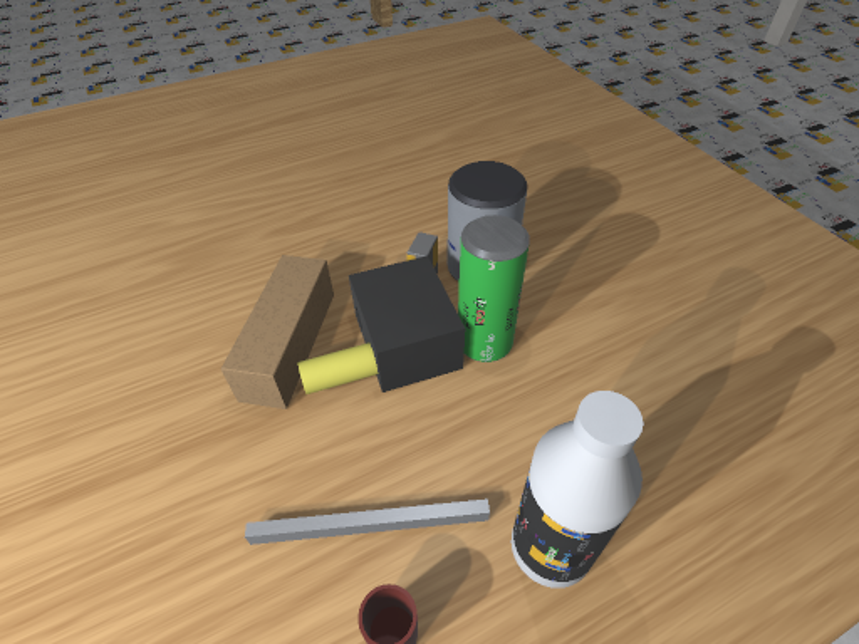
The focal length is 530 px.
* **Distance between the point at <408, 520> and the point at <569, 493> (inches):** 5.9
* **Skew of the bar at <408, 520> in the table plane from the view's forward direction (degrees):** 86
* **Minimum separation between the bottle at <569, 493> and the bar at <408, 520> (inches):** 0.7
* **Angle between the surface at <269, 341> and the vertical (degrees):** 90
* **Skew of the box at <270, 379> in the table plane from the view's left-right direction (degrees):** 80
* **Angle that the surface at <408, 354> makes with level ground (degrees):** 89
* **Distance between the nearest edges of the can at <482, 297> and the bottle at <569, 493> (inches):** 5.3
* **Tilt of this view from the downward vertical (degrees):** 41
